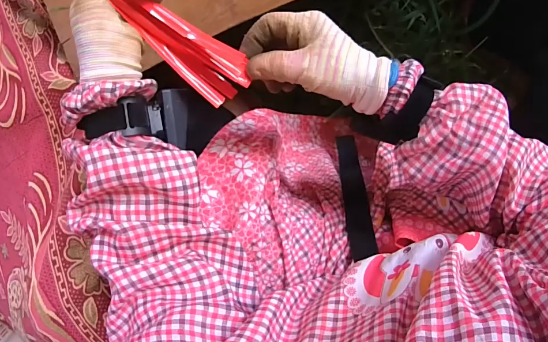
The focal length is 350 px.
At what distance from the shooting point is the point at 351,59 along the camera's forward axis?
11.30 inches

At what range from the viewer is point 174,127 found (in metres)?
0.34

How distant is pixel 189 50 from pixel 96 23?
90 millimetres

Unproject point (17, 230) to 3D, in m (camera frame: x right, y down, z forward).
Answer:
(-0.423, 0.110, 0.470)

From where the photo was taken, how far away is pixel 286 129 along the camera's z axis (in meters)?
0.59

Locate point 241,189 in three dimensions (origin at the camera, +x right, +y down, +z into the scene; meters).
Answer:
(-0.033, 0.020, 0.368)

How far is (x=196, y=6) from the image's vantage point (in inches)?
15.75

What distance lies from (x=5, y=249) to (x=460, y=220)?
706 millimetres

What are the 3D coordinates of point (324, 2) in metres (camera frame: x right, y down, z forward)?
(0.098, -0.307, 0.596)

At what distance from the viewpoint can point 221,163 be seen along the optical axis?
15.23 inches

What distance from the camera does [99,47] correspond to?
0.27 m

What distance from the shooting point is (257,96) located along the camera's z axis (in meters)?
0.72

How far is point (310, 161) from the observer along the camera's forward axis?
56.7 cm

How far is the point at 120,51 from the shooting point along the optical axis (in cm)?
28.1
